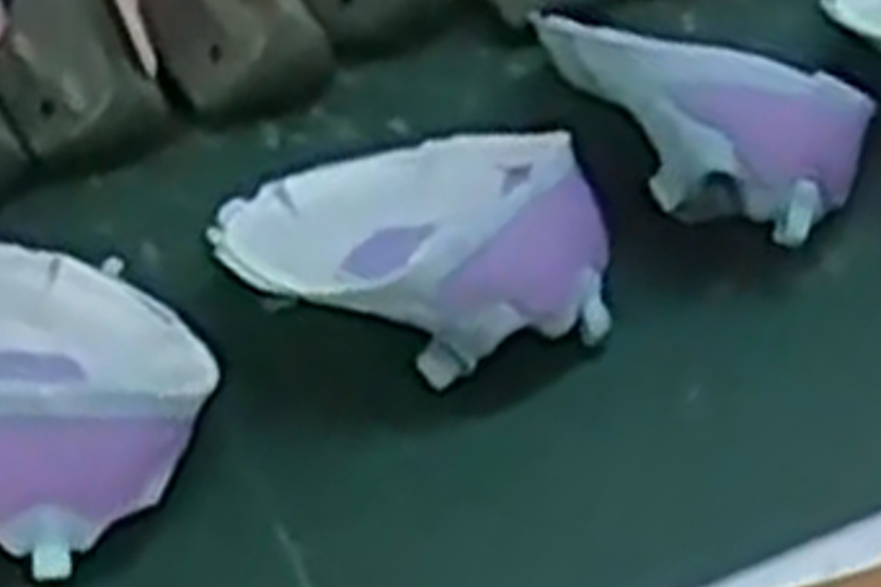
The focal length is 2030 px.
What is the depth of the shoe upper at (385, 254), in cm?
85.5
